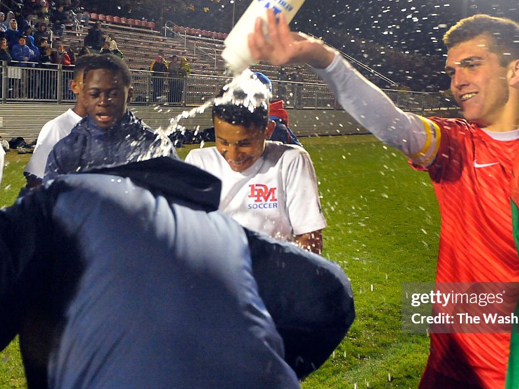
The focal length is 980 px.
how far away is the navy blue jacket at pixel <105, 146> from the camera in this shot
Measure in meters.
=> about 3.19 metres
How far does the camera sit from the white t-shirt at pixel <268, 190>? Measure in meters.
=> about 3.23 metres
